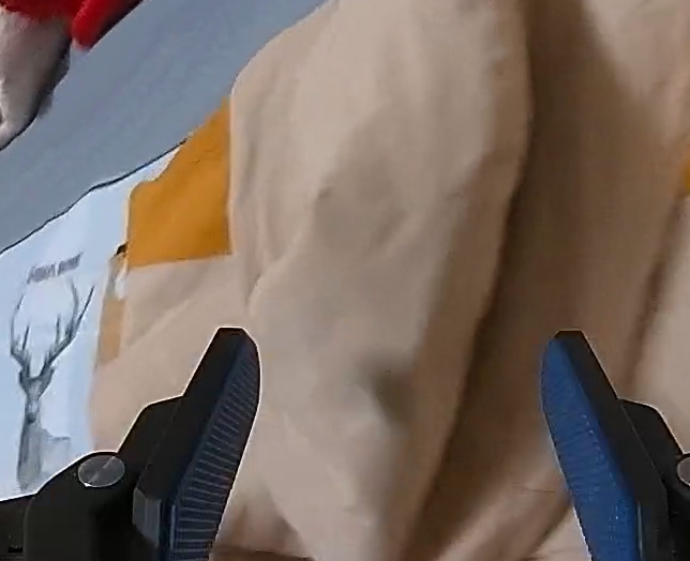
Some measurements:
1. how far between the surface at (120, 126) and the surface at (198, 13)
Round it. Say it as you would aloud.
Five inches.
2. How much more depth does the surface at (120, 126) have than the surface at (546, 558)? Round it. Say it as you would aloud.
Fifteen inches.
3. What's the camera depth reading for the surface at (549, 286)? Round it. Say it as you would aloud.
Nine inches.
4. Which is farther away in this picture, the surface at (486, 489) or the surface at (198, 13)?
The surface at (198, 13).
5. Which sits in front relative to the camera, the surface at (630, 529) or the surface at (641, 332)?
The surface at (630, 529).
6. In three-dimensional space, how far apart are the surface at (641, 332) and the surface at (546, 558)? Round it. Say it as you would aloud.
Three inches.
